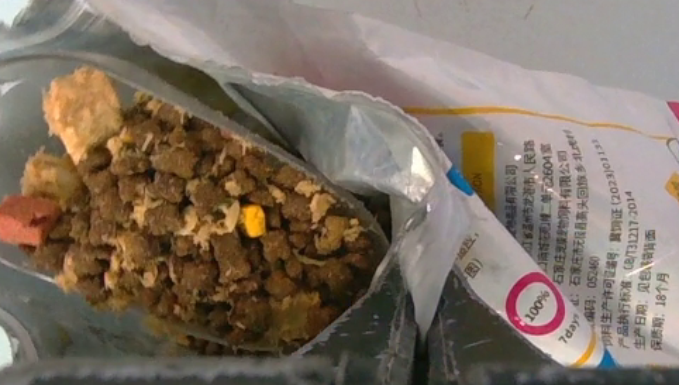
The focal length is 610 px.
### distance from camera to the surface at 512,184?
6.5 in from the camera.

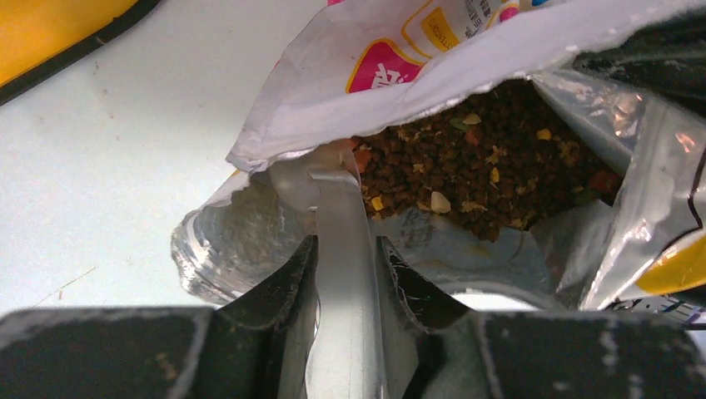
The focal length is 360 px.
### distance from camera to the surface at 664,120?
5.0 in from the camera.

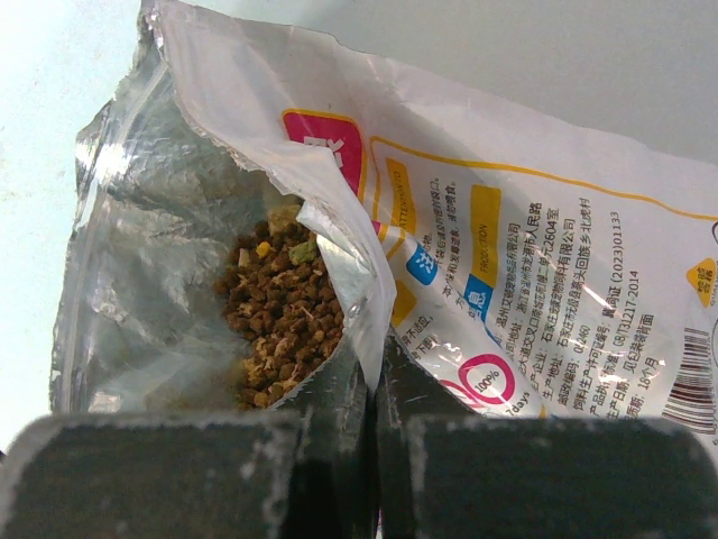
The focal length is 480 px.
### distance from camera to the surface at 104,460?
1.3 in from the camera.

